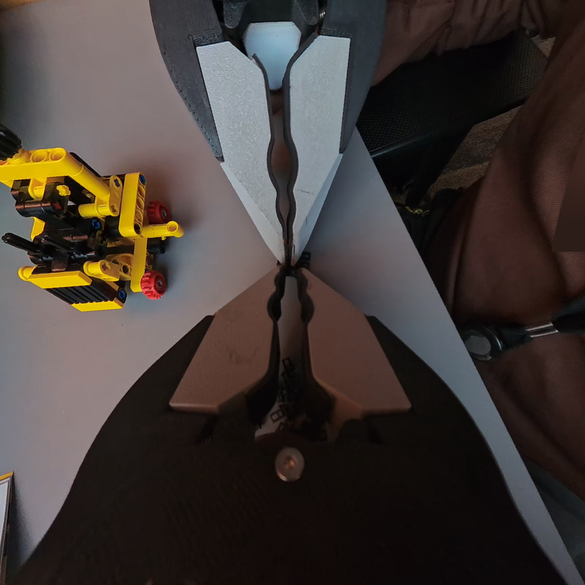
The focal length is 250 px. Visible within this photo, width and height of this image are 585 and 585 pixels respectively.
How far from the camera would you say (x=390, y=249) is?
0.16m

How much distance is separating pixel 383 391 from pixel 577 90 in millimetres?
210

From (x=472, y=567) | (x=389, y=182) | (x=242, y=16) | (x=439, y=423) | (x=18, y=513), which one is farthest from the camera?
(x=389, y=182)

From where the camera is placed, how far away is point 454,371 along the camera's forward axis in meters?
0.14

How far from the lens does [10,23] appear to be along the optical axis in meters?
0.23

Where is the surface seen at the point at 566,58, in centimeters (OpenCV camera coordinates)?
(16.9, -14.5, 15.2)

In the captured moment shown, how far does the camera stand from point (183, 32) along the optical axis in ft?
0.31

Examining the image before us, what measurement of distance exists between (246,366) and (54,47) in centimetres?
34.3

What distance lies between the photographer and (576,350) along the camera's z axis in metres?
0.15

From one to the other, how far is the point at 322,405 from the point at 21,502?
0.18 meters

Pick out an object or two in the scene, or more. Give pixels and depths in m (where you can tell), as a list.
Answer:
- grey table (95, 79): 0.207 m
- black track chain (286, 389)

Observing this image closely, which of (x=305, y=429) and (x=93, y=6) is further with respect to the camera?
(x=93, y=6)

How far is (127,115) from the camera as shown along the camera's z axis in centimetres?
19.6

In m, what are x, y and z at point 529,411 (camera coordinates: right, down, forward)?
(0.176, 0.088, 0.182)

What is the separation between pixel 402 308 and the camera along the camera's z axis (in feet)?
0.49

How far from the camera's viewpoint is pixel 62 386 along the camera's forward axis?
5.78 inches

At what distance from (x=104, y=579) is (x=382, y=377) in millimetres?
67

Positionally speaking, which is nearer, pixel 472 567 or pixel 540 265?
pixel 472 567
